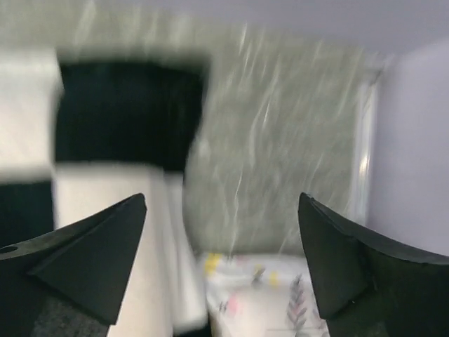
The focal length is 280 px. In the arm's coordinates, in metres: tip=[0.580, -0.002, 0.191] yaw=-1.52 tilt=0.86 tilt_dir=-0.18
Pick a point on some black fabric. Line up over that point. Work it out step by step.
Black fabric: at (125, 111)
Where the gripper would land: (189, 176)
Offset right in the image ≈ -0.066 m
Offset up in the image ≈ 0.067 m
Image right, in the arm's axes = (cos(yaw), sin(yaw)) = (cos(-1.52), sin(-1.52)) = (0.051, -0.999)
Image up, in the arm's axes = (-sin(yaw), cos(yaw)) = (0.999, 0.051)
Move = offset right · image right + offset up · image up = -0.066 · (0.051, -0.999) + 0.067 · (0.999, 0.051) = (0.064, 0.069) m
New position = tip + move = (0.580, -0.002) + (0.064, 0.069) = (0.644, 0.067) m
Distance to move = √(0.064² + 0.069²) = 0.094 m
Lined up already (within 0.02 m)? 0.094 ≥ 0.02, so no
